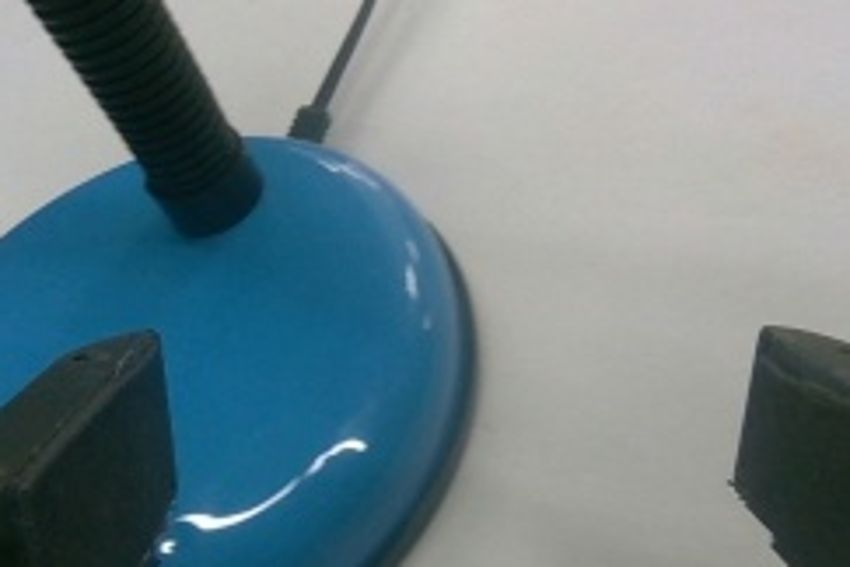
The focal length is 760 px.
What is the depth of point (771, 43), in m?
0.205
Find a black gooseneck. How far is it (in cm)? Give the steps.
Pixel: (138, 85)
Opposite edges: (98, 107), (188, 47)
Apparent size = √((188 − 98)² + (107 − 47)²) = 108 px
Actual size ≈ 2.2 cm
Distance = focal length × actual size ÷ apparent size = 760 × 2.2 ÷ 108 = 15.5 cm
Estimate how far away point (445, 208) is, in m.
0.197
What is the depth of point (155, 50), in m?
0.144
